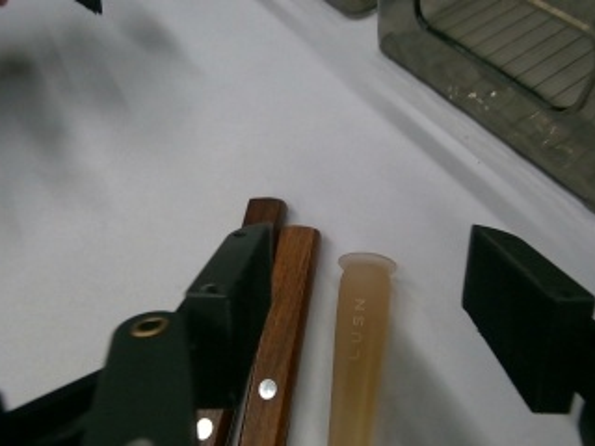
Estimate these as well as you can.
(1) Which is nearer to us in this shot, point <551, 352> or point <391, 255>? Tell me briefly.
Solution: Point <551, 352>, by the look of it.
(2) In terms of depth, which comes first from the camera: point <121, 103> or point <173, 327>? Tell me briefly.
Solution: Going with point <173, 327>.
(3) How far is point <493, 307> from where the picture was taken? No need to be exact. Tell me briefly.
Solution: It's 9 cm away.
